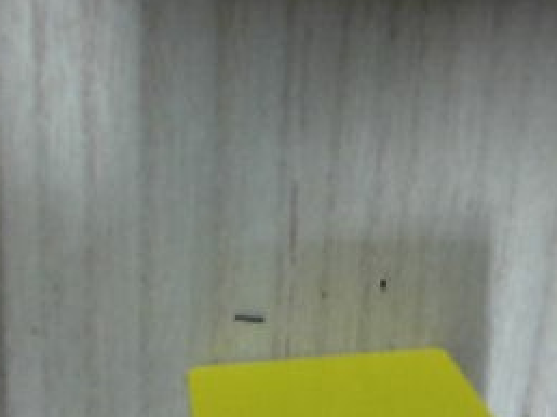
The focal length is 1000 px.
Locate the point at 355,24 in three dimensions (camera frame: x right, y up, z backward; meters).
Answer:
(0.013, 0.031, -0.171)

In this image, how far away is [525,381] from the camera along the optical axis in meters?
0.194

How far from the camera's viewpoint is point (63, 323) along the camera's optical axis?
0.178 metres

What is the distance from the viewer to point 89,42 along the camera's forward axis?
16.6cm

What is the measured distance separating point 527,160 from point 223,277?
0.059m

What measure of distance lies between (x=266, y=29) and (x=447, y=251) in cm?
5.3

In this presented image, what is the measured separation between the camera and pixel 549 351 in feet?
0.633

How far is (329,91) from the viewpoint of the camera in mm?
174

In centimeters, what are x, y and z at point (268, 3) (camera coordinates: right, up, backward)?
(-0.2, 3.4, -16.8)

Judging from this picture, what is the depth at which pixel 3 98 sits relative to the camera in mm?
166

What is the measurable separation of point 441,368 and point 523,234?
0.029m

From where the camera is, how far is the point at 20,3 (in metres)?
0.162

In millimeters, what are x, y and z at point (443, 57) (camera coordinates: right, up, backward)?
(29, 26, -175)

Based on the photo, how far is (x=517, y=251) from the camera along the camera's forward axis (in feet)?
0.612

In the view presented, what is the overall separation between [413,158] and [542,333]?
44mm

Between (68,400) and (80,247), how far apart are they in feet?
0.097

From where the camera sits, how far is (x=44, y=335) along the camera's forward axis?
7.02 inches

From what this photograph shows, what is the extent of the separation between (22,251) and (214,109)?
4.2cm
